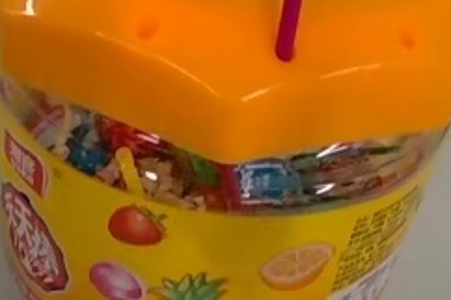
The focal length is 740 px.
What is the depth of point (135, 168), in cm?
18.3
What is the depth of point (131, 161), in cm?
18.1
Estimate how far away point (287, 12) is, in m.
0.15
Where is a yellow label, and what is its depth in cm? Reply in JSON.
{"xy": [185, 297], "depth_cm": 20.3}
